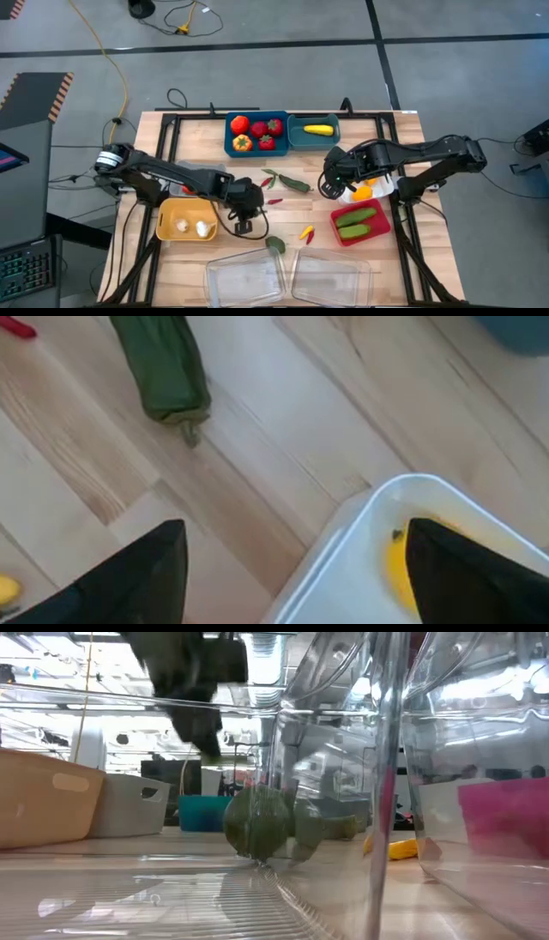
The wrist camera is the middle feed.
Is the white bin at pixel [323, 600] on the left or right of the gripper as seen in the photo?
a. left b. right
b

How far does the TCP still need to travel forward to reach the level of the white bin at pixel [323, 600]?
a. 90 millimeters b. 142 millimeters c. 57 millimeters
b

